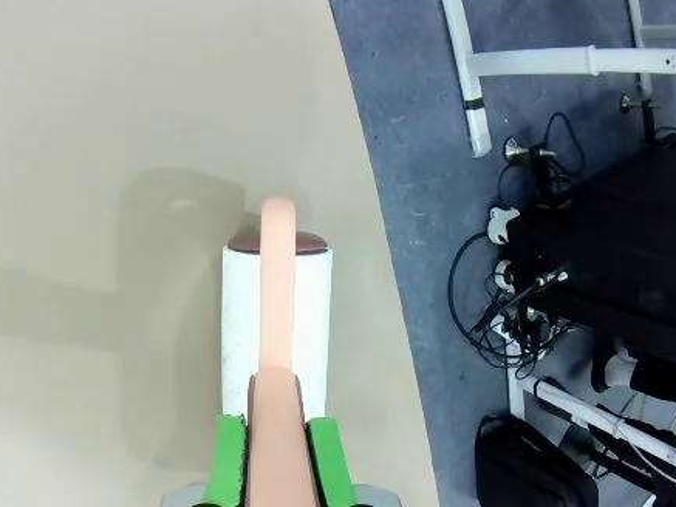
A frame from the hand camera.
Is the point at (494, 11) more remote from the camera than the point at (78, 442)? True or false?
true
Is the point at (310, 215) more remote from the camera than the point at (610, 82)? True or false?
false
Is the point at (279, 319) more remote from the camera than the point at (518, 166)? True or false?
false
Tell me how far into the scene the point at (437, 289) sits, measured from the camera. Report lengths in feet. Leave out the unit.
4.8
Measure the straight-line distance from the point at (78, 442) to the point at (437, 289). Report lengths in feet. Leave out the unit.
4.3
